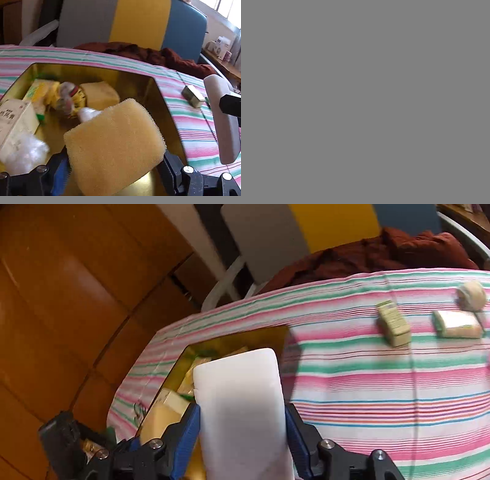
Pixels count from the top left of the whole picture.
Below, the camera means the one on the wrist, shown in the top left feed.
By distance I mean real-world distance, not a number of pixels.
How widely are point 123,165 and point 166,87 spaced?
34.9 cm

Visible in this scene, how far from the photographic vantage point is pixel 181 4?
2.760 ft

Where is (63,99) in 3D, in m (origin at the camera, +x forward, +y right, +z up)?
(0.207, -0.088, -0.001)

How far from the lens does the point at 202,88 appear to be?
487 millimetres

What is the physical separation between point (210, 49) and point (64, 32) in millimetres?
1435

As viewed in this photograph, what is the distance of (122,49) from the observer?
2.245 ft

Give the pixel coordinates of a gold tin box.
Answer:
[152,89]

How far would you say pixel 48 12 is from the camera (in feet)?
2.720

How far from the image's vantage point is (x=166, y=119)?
0.226 m

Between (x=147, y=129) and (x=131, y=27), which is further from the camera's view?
(x=131, y=27)

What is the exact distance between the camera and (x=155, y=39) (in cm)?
93.9

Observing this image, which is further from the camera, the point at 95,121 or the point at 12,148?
the point at 12,148

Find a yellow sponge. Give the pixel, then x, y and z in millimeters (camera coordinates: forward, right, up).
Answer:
(115,147), at (87, -3, -32)

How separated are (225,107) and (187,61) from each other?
0.692 meters

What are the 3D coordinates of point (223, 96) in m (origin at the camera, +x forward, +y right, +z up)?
(0.110, 0.100, 0.003)

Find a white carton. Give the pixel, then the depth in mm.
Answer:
[8, 126], 132 mm

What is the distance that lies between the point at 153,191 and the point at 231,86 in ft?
3.022

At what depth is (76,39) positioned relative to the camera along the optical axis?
2.943 ft

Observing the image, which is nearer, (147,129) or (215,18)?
(147,129)

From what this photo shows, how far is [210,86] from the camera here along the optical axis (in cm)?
12.4
